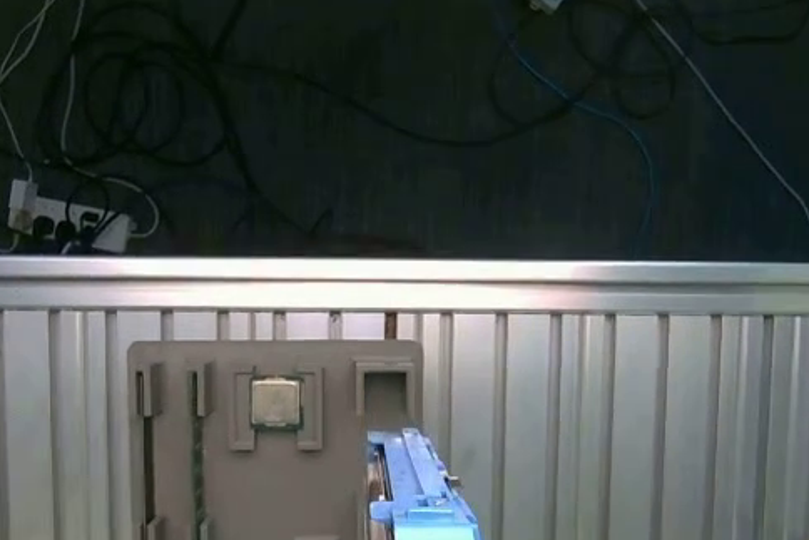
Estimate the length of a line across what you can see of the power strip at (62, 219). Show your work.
True span ≈ 22.6 cm
Endpoints: (11, 202), (128, 242)
Span in the image = √((128 - 11)² + (242 - 202)²) = 124 px
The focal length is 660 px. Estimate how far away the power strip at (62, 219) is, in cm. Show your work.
Depth = focal length · true span / span in the image = 660 · 22.6 / 124 = 120.3 cm
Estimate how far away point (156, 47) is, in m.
1.230
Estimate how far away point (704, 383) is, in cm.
47.8
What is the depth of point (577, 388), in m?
0.476
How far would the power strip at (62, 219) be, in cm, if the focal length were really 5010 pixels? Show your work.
Depth = focal length · true span / span in the image = 5010 · 22.6 / 124 = 913.1 cm
